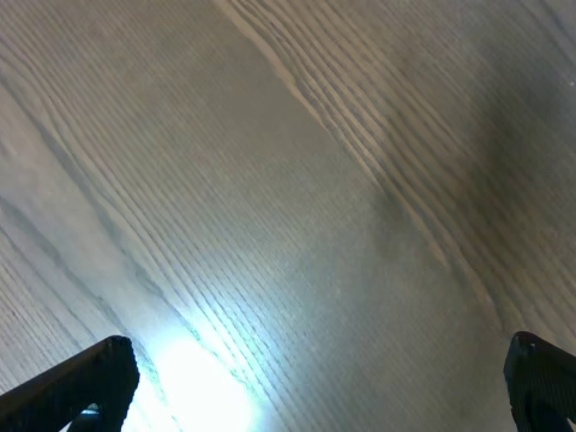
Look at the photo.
(1) Give me the range from the camera to point x=304, y=84.
Solution: 33.2 cm
(2) Tell me how far it is between point x=360, y=27 and point x=163, y=70.
Solution: 17.5 cm
(3) Taking depth into account, what's the distance between point x=417, y=213 and point x=304, y=84?
Solution: 14.4 cm
(4) From where this photo was taken, how far away is point x=360, y=27?
Solution: 33.3 cm
(5) What's the distance from my viewpoint to point x=394, y=88?
Solution: 32.5 cm
(6) Where along the depth axis is point x=417, y=213, counting from the camera?
Solution: 31.4 cm
(7) Looking at this photo, what's the depth of point x=163, y=70?
Solution: 34.4 cm
